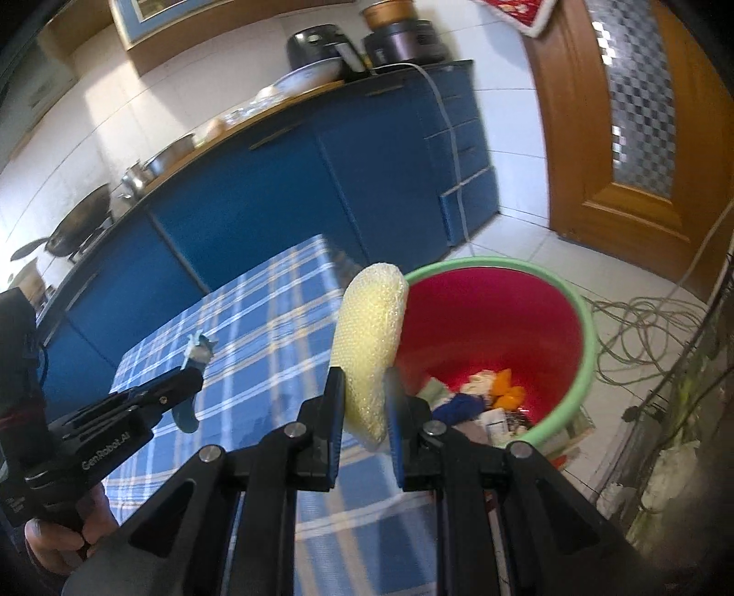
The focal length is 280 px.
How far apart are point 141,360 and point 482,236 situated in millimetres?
1325

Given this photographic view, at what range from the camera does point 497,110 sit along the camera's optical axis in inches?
33.99

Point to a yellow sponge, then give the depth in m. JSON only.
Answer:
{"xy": [372, 339], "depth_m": 0.126}

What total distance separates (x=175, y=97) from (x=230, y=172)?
655 mm

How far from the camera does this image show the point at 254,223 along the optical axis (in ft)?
2.207

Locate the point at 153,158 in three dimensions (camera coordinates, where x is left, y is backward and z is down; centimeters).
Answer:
(65.5, -60.8, -45.2)

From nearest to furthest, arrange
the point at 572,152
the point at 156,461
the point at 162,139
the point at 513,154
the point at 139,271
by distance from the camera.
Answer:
the point at 156,461, the point at 139,271, the point at 572,152, the point at 162,139, the point at 513,154

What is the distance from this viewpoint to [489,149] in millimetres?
1045

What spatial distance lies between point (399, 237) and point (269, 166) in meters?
0.517

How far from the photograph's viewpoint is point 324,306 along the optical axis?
1.061ft

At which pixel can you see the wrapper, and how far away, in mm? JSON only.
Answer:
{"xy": [197, 349], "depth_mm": 171}

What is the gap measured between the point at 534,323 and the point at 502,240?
0.962 m

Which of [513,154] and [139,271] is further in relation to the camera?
[513,154]

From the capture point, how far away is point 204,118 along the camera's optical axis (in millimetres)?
812

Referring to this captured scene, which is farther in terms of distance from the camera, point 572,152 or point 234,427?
point 572,152

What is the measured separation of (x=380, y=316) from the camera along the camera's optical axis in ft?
0.426

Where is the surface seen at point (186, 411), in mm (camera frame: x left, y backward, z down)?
(123, -157, 75)

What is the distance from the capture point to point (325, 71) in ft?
1.892

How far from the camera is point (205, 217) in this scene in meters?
0.591
